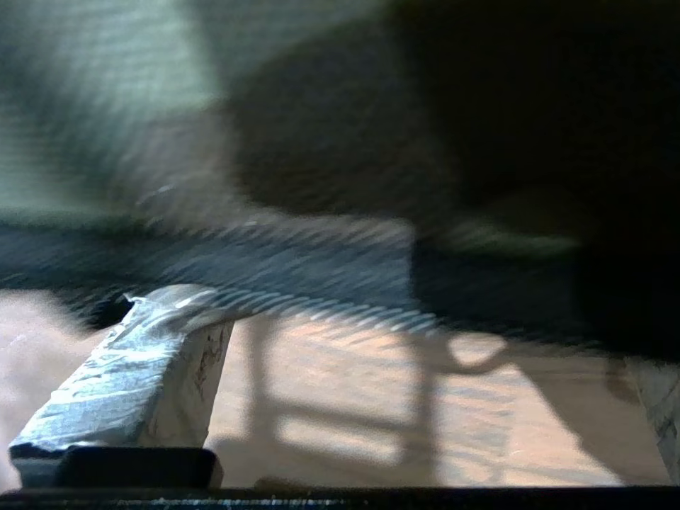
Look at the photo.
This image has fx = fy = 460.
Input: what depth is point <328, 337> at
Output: 25.5 centimeters.
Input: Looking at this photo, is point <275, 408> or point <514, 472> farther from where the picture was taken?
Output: Point <275, 408>.
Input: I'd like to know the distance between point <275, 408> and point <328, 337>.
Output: 6.8 centimeters.
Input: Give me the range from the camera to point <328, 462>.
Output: 28.9 centimeters.
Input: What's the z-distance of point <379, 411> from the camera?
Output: 26.0 centimeters.
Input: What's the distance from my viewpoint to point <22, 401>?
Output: 38.2 centimeters.
